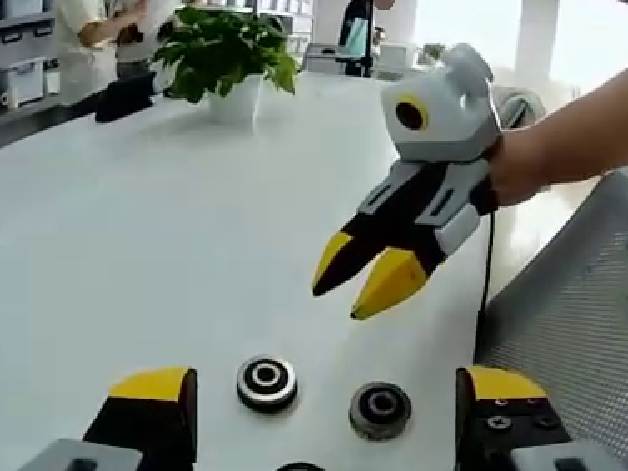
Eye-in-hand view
checking depth order, pixel 197,67 or the wheels seen at 267,383 nearer the camera?

Looks like the wheels seen at 267,383.

How far from the camera would you say pixel 74,356 is?

24.2 centimeters or so.

Which of pixel 352,89 or pixel 249,255 is the shorter distance from the camera?

It's pixel 249,255.

Distance of pixel 368,34 from the lens?

The depth is 181.5 centimeters.

How much distance lies between the wheels seen at 267,383 and pixel 368,34, point to point?

Around 207.1 centimeters.

Tell me the distance between pixel 74,356 and pixel 563,315.

40.6 centimeters

For the log: distance between pixel 249,255 and pixel 315,470?

Roughly 24.5 centimeters.

How far from the camera would you say pixel 315,470 is?

19.0 centimeters, roughly.

